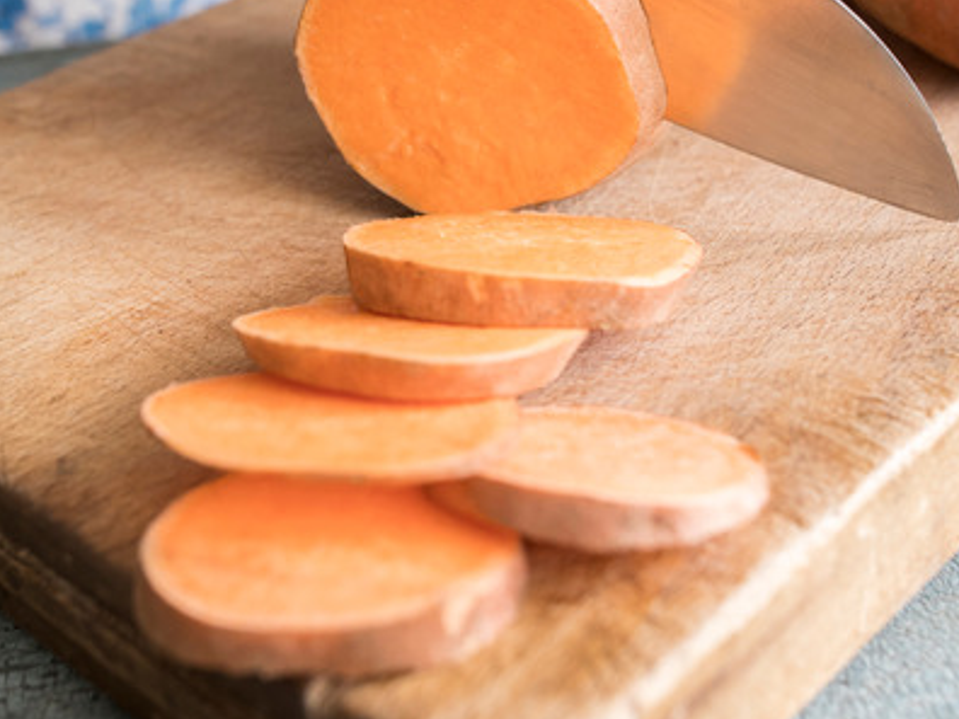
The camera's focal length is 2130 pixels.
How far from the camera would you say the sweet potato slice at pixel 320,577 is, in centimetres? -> ~36.3 cm
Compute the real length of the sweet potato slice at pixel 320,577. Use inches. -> ~2.6 in
